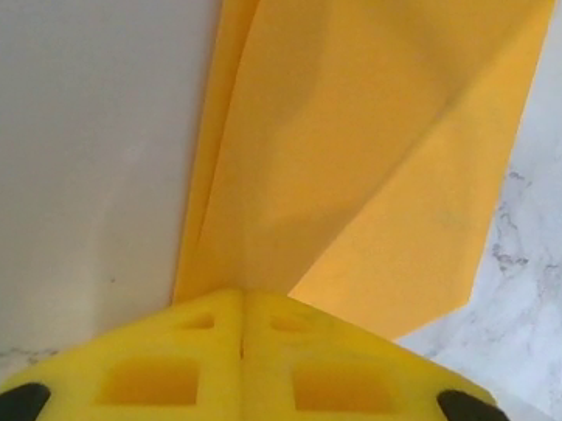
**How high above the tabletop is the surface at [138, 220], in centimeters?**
About 0.0 cm.

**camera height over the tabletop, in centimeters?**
About 5.6 cm.

